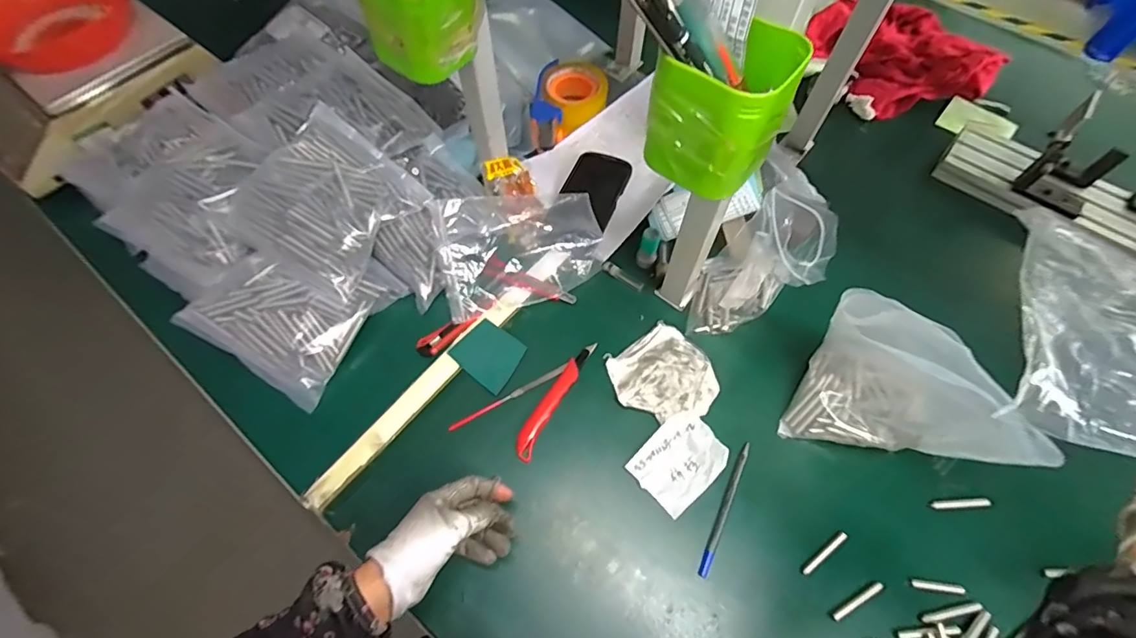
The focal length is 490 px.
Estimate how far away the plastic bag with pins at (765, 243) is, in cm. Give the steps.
Edge pixels: (789, 160), (688, 333)
Physical size ≈ 21.3 cm
Size in pixels = sqrt((789 - 688)^2 + (333 - 160)^2) = 200 px
Depth = focal length * physical size / size in pixels = 490 * 21.3 / 200 = 52.2 cm
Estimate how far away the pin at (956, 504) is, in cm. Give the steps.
Edge pixels: (929, 506), (991, 502)
Physical size ≈ 6.4 cm
Size in pixels = sqrt((991 - 929)^2 + (506 - 502)^2) = 62 px
Depth = focal length * physical size / size in pixels = 490 * 6.4 / 62 = 50.6 cm
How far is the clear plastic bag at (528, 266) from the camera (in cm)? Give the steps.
Edge pixels: (436, 234), (602, 234)
Physical size ≈ 20.3 cm
Size in pixels = 602 - 436 = 166 px
Depth = focal length * physical size / size in pixels = 490 * 20.3 / 166 = 59.9 cm
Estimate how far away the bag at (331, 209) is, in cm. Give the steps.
Edge pixels: (356, 130), (254, 249)
Physical size ≈ 18.8 cm
Size in pixels = sqrt((356 - 254)^2 + (249 - 130)^2) = 157 px
Depth = focal length * physical size / size in pixels = 490 * 18.8 / 157 = 58.7 cm
